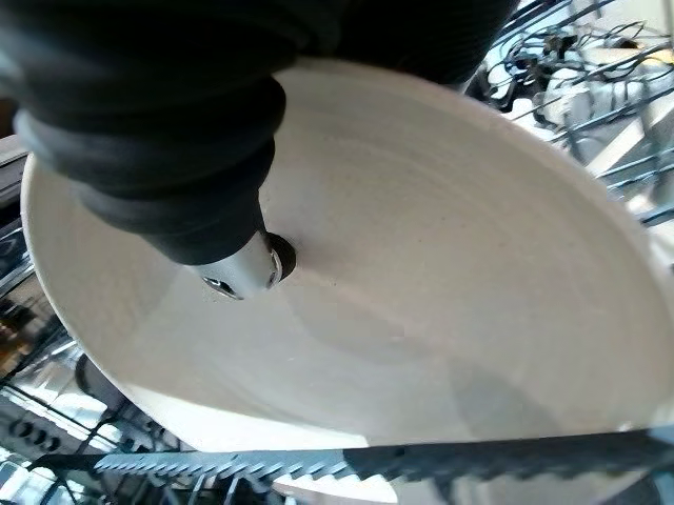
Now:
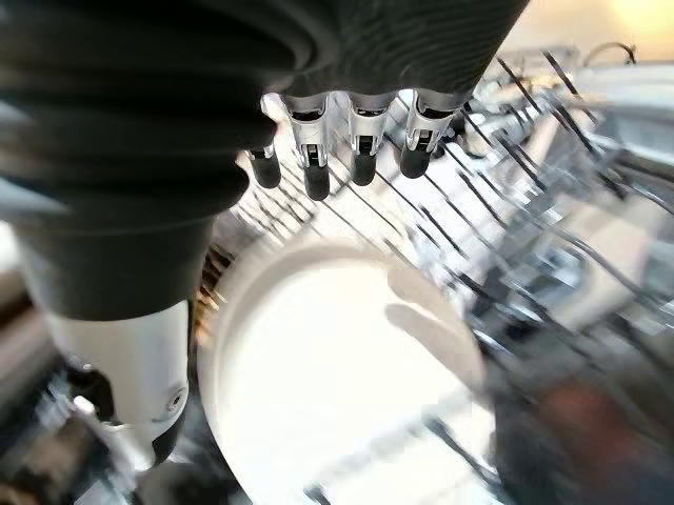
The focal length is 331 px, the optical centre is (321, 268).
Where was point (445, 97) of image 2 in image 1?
moved
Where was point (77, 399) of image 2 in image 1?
moved
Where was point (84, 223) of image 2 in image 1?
on the gripper
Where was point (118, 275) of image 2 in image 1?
on the gripper
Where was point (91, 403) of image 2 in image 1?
moved
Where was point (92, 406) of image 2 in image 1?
moved
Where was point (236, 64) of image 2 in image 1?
on the gripper
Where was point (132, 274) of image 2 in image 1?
on the gripper
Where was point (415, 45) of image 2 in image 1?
on the gripper
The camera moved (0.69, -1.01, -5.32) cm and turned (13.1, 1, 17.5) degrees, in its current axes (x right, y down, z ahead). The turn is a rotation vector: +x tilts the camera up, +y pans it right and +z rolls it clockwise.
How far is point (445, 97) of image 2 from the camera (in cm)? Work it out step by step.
Same point in image 1: it moved, so can't triangulate
Estimated depth ≈ 9.0 cm
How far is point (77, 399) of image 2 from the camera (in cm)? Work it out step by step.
Same point in image 1: it moved, so can't triangulate
Estimated depth ≈ 8.1 cm
